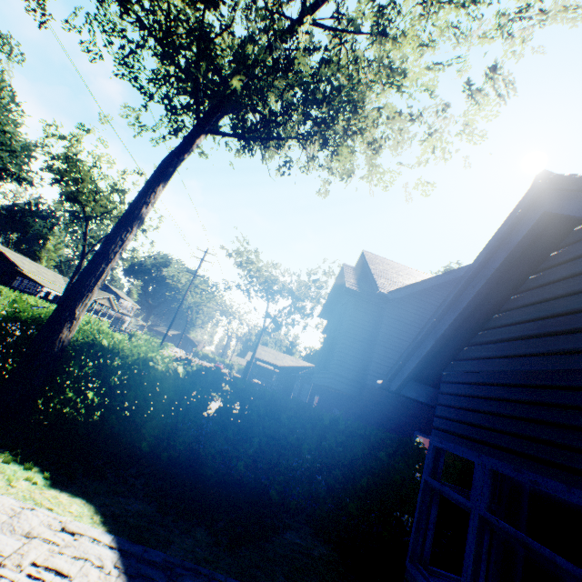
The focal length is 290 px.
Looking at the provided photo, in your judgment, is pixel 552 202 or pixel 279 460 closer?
pixel 552 202

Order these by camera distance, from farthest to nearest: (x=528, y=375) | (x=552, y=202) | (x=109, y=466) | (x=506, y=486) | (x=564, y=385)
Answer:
(x=109, y=466) → (x=506, y=486) → (x=528, y=375) → (x=552, y=202) → (x=564, y=385)

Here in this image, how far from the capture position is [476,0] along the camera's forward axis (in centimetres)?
905

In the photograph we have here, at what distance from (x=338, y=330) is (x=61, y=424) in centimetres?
973

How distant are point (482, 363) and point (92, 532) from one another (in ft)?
17.9

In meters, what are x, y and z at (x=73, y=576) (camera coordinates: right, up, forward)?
(-2.28, -2.99, 3.04)

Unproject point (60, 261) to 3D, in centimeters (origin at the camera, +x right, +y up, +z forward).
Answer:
(-6184, 793, 7806)

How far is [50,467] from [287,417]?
14.1 ft

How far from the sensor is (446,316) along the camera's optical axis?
3.92 m

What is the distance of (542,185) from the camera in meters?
2.93

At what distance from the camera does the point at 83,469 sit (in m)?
5.03

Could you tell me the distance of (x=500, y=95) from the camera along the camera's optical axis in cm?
1091

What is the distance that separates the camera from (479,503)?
9.91ft

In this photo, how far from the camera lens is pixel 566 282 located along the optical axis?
297cm

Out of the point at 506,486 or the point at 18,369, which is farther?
the point at 18,369

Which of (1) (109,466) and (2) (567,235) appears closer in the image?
(2) (567,235)

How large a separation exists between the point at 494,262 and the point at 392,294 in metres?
7.94

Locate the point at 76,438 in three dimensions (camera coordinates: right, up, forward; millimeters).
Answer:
(-4476, -3089, 6082)

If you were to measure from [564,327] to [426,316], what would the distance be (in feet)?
29.8

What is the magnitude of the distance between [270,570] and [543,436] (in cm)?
416

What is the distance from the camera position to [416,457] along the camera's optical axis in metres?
7.04

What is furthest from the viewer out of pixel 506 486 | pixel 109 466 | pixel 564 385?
pixel 109 466

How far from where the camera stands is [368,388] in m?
10.5
